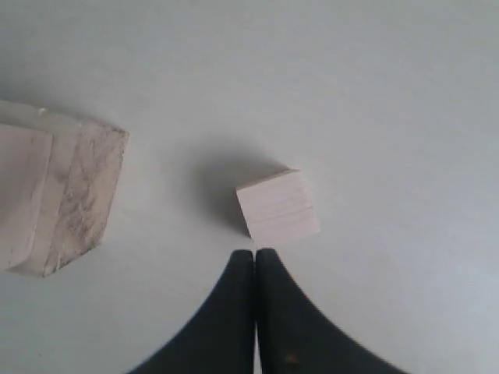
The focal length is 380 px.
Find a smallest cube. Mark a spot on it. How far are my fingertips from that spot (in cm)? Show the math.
Where the fingertips would meet: at (253, 279), depth ≈ 12.0 cm
Smallest cube: at (276, 206), depth ≈ 22.2 cm
Ahead = object depth − fingertip depth = 22.2 − 12.0 = 10.2 cm
Right of the fingertips ≈ 1.5 cm
Down from the fingertips ≈ -1.4 cm
Total distance = √(ahead² + right² + down²) = √(10.2² + 1.5² + (-1.4)²) = 10.4 cm
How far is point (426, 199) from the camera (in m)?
0.266
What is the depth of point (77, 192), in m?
0.196
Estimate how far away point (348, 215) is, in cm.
26.4
